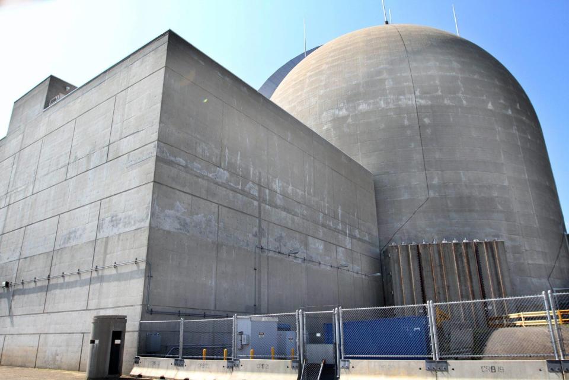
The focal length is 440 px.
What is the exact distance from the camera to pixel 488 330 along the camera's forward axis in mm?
21875

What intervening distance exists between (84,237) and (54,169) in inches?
209

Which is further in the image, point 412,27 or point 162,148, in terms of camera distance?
point 412,27

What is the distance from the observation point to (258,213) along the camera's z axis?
68.5 ft

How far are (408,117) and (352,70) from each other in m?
6.35

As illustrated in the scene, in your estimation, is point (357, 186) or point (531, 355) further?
point (357, 186)

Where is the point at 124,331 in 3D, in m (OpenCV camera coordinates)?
(-4.85, 4.27, 13.40)

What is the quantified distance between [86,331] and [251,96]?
1322 cm

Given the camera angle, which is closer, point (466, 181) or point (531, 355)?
point (531, 355)

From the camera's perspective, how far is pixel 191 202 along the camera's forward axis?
57.5 feet

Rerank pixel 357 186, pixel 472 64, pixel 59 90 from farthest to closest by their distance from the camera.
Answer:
pixel 472 64 > pixel 357 186 > pixel 59 90

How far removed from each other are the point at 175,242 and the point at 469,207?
23.1 metres

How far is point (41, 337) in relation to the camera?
17625mm

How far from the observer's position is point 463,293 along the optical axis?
88.4ft

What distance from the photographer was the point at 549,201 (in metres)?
34.8

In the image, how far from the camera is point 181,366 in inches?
506

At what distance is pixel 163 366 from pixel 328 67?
3043 centimetres

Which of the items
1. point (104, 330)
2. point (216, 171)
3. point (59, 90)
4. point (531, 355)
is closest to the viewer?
point (531, 355)

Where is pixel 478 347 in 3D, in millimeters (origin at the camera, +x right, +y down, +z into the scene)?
(8067, 6559, 18406)

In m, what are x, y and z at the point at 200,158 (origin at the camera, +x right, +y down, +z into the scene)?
(-3.53, -1.33, 18.47)

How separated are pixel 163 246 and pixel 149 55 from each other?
8515 mm

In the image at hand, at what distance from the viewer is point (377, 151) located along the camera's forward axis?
3359cm

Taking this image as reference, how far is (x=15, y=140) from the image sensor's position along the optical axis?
2552cm
